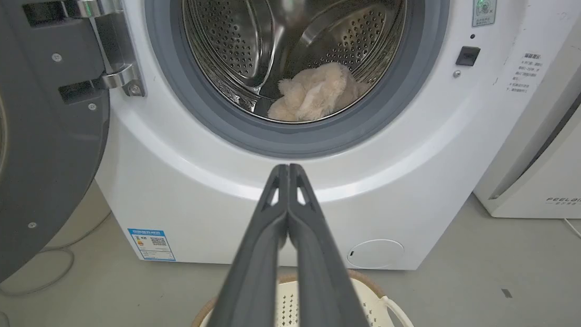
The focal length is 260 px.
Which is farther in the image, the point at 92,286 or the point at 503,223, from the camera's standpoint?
the point at 503,223

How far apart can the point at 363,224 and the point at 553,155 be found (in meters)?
0.501

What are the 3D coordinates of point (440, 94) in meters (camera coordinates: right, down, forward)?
(0.197, -0.091, 0.332)

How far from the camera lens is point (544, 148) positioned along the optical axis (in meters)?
0.592

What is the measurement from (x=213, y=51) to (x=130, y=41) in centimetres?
41.7

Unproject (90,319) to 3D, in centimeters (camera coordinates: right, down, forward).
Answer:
(-38.5, 30.1, 48.7)

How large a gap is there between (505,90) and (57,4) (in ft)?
1.610

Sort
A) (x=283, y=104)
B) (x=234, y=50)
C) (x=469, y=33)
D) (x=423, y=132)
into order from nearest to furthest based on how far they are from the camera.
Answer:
(x=469, y=33), (x=423, y=132), (x=283, y=104), (x=234, y=50)

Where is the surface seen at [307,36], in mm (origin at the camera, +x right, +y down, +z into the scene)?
(43, -324, 646)

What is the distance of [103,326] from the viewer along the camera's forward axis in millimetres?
480

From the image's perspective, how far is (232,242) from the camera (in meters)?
0.508

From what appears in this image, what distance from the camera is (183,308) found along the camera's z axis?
0.513 meters

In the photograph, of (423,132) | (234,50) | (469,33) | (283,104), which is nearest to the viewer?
(469,33)

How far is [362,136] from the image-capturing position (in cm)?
37.1

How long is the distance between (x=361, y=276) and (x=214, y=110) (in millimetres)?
347

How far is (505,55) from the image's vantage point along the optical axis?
0.927 ft

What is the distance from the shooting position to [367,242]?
50.4 cm

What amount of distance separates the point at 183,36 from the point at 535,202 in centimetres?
92.6

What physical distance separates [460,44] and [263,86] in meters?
0.519

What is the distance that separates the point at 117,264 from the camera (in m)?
0.577

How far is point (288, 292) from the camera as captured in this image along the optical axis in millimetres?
430

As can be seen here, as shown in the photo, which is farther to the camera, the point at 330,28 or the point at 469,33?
the point at 330,28
